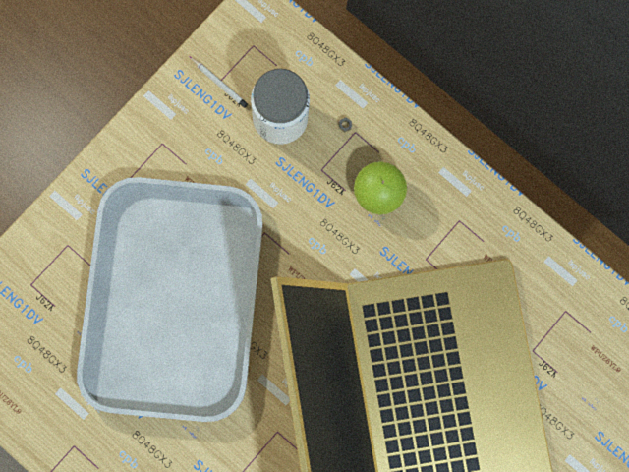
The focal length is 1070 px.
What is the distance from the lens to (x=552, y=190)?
2.085 meters

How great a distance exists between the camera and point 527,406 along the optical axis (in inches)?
52.88

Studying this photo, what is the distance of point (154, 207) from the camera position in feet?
4.525

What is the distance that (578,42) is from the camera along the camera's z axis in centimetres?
155.8

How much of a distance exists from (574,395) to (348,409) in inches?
11.82

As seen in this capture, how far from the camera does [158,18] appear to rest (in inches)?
83.37

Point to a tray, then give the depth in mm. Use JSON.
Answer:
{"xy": [170, 300], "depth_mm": 1360}

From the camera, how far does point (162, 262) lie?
4.487ft

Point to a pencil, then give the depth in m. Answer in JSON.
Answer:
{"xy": [220, 83], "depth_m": 1.405}

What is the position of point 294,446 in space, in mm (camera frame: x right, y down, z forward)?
(-25, 263, 1337)

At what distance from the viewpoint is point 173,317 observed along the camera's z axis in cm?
135.7

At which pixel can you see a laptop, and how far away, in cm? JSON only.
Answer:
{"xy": [412, 373], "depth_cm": 134.6}

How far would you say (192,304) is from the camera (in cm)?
136.0

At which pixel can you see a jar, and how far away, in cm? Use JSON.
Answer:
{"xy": [280, 105], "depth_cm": 129.9}

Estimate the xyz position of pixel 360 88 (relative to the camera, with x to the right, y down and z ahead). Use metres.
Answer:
(0.061, -0.195, 1.418)

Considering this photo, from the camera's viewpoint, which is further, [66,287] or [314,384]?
[66,287]

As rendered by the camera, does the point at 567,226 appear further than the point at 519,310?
Yes

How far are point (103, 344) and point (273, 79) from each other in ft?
1.295

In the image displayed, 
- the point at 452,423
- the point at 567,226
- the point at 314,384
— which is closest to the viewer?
the point at 314,384

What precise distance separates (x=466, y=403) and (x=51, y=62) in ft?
3.839

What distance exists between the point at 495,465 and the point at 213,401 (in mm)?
360
